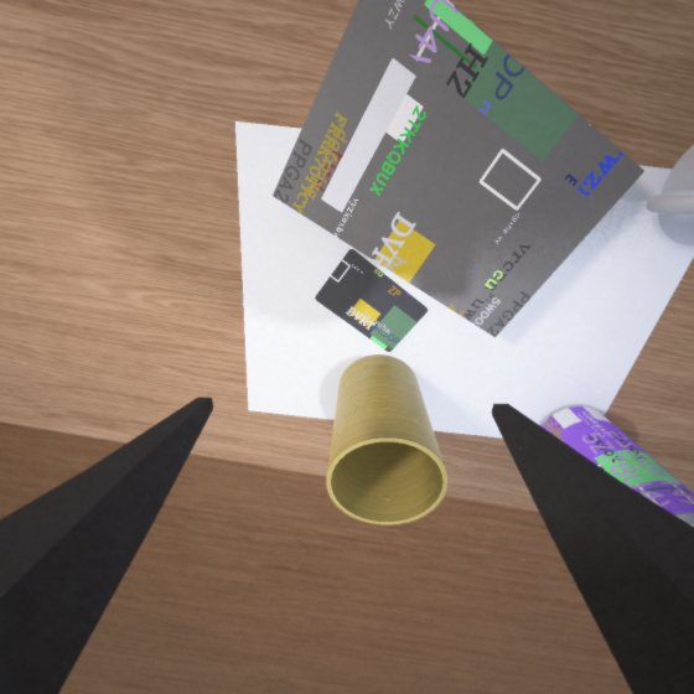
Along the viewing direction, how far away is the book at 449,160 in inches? 7.6 inches
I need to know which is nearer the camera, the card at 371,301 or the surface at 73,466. the card at 371,301
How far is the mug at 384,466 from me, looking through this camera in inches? 10.3 inches
